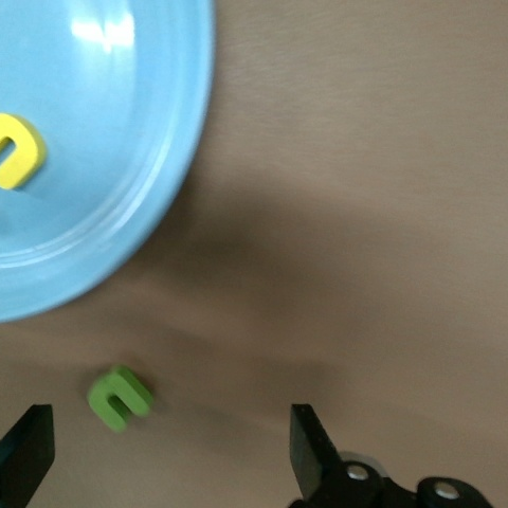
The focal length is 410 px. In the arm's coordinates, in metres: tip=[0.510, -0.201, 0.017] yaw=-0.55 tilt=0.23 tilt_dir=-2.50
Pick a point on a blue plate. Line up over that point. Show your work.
Blue plate: at (175, 159)
Where the gripper would land: (179, 380)
Error right in the image ≈ 0.004 m
Error up in the image ≈ 0.100 m
Image right, in the arm's axes = (cos(yaw), sin(yaw)) = (cos(-0.55), sin(-0.55)) = (0.853, -0.523)
Image up, in the arm's axes = (-sin(yaw), cos(yaw)) = (0.523, 0.853)
Move = error right × image right + error up × image up = 0.004 × (0.853, -0.523) + 0.100 × (0.523, 0.853) = (0.056, 0.083) m
New position = tip + move = (0.510, -0.201) + (0.056, 0.083) = (0.566, -0.118) m
Length of the move = √(0.056² + 0.083²) = 0.100 m
Lined up already (within 0.02 m)? 0.100 ≥ 0.02, so no
